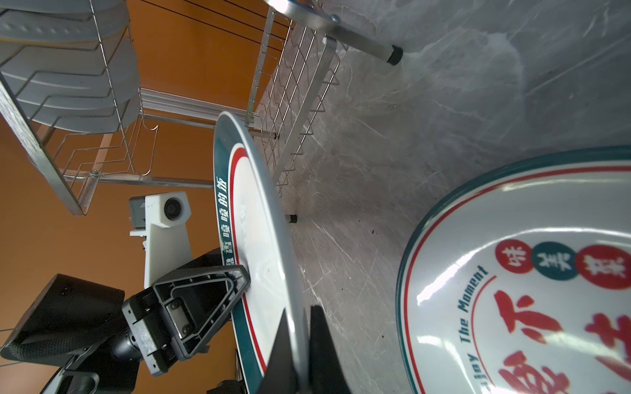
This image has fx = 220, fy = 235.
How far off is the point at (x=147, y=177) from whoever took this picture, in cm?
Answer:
The camera is 37 cm from the point at (x=147, y=177).
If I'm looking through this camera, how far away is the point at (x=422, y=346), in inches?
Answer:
The point at (x=422, y=346) sits about 7 in away.
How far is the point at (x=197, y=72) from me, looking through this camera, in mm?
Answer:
Its depth is about 670 mm.
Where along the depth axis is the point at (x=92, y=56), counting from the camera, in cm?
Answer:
Around 23 cm.
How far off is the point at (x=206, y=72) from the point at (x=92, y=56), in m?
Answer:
Estimated: 0.50 m.
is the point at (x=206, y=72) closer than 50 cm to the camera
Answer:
no
